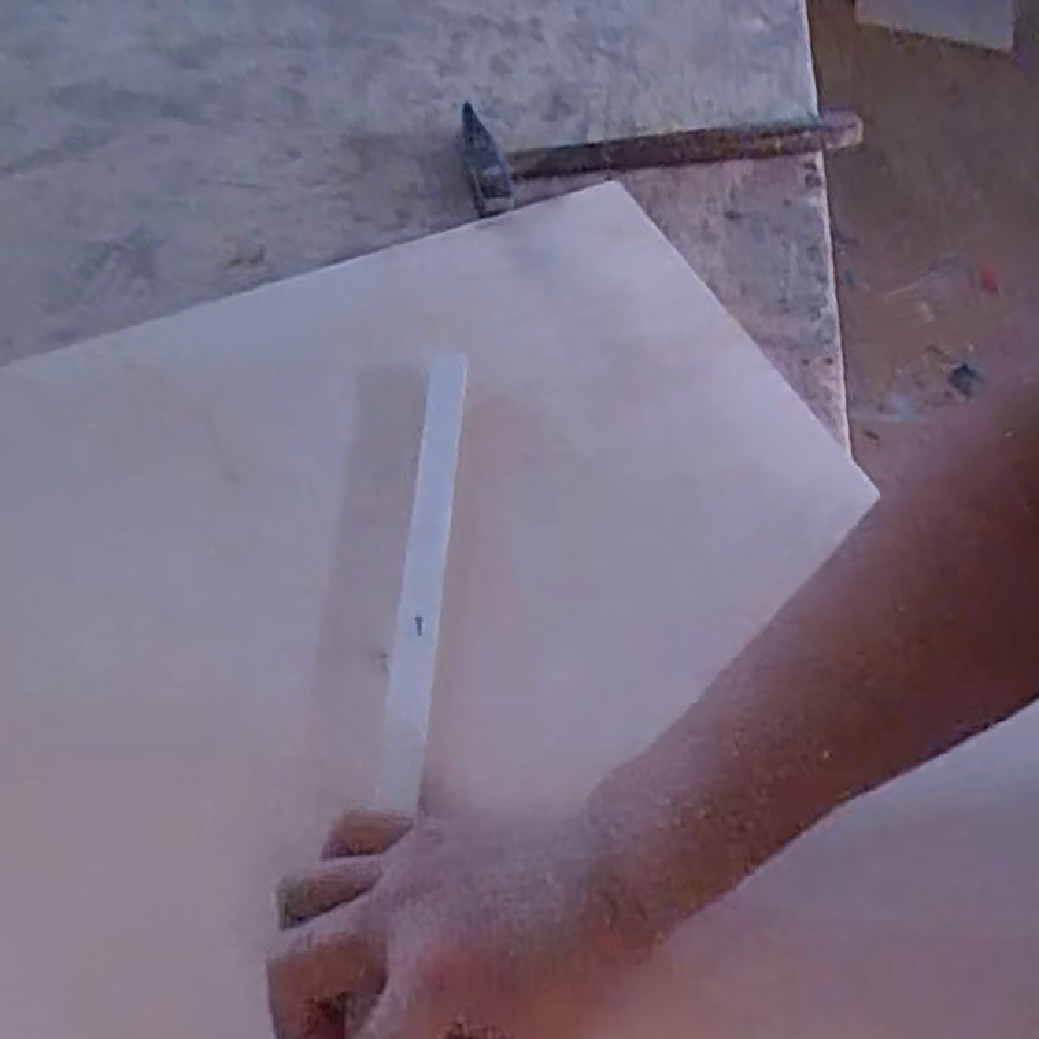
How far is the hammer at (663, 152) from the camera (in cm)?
63.8
